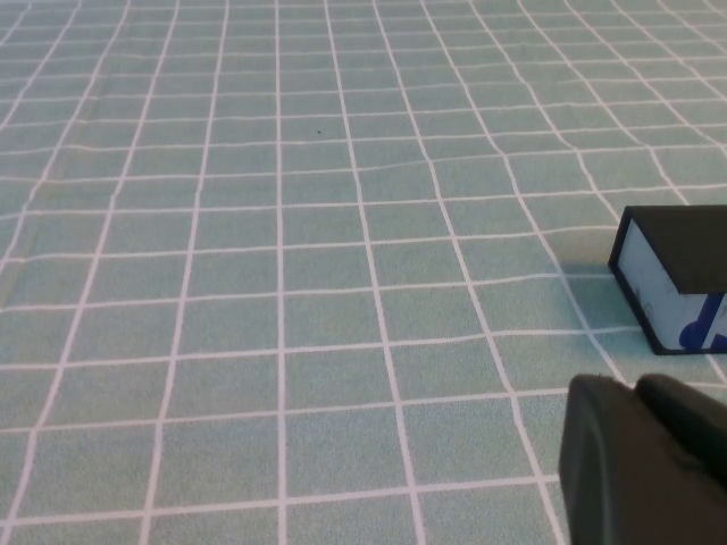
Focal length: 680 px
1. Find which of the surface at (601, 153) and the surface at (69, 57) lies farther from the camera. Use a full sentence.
Ranking the surface at (601, 153) and the surface at (69, 57) by depth, the farther comes out as the surface at (69, 57).
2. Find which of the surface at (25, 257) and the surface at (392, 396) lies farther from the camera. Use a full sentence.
Ranking the surface at (25, 257) and the surface at (392, 396) by depth, the farther comes out as the surface at (25, 257).
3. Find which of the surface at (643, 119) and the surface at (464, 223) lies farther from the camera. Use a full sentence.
Ranking the surface at (643, 119) and the surface at (464, 223) by depth, the farther comes out as the surface at (643, 119).
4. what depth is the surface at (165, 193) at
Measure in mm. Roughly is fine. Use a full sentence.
The depth at the surface at (165, 193) is 426 millimetres.
